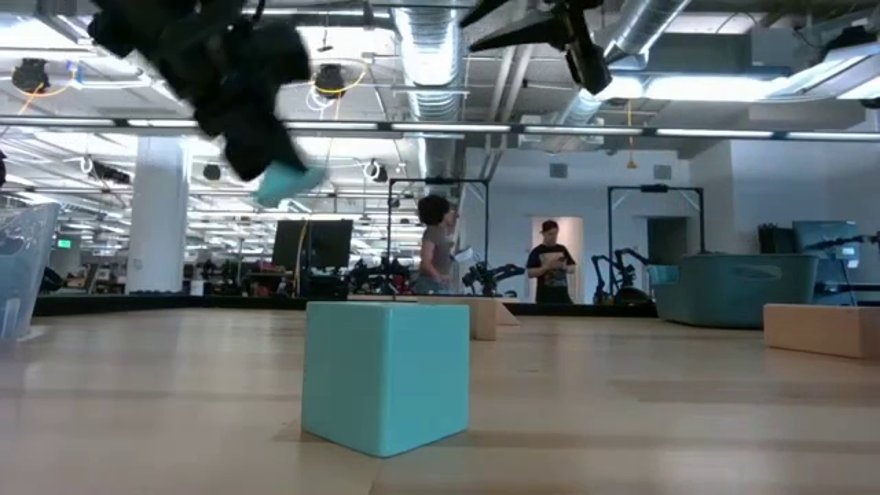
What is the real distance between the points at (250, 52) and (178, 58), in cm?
9.3
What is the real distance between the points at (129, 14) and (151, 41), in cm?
11.6
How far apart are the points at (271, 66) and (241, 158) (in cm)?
8.2
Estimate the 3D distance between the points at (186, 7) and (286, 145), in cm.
15.1
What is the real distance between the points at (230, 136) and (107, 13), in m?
0.156
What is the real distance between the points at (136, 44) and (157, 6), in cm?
3.5
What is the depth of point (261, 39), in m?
0.360
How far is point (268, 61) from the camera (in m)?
0.371
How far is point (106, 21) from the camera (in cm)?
36.1
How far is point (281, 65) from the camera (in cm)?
38.1
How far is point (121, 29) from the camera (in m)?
0.360
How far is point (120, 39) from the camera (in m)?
0.378
